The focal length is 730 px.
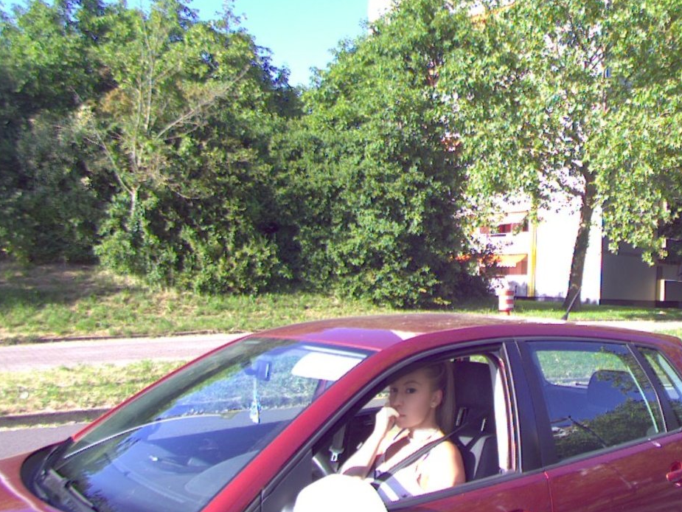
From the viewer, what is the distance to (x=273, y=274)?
71.4ft

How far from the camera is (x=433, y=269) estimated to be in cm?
2381

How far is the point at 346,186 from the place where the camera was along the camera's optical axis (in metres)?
22.8

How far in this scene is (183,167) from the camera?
68.1ft

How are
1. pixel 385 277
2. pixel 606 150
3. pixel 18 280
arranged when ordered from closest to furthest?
pixel 18 280 → pixel 606 150 → pixel 385 277

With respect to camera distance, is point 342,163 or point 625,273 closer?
point 342,163

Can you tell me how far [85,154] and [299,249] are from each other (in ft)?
20.8

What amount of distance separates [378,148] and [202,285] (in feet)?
22.3

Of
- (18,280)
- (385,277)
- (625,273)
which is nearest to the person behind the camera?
(18,280)

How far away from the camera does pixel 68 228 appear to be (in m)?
20.8

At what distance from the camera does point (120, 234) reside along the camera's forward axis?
2010cm

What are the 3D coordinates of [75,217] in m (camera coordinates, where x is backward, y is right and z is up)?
(-20.27, -6.79, 0.93)

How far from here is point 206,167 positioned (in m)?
21.7

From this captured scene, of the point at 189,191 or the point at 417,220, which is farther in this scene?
the point at 417,220

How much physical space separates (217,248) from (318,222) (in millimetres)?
3507

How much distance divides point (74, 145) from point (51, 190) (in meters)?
1.46

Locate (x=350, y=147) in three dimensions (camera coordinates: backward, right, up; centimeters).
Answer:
(-2371, 37, 329)

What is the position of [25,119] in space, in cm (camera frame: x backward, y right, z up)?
(-2297, -899, 374)

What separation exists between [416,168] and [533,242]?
25.7 m

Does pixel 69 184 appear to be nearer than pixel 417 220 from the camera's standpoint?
Yes

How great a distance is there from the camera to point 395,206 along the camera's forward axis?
2308 cm

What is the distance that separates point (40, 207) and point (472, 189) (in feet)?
38.2

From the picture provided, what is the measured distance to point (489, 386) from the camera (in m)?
3.91
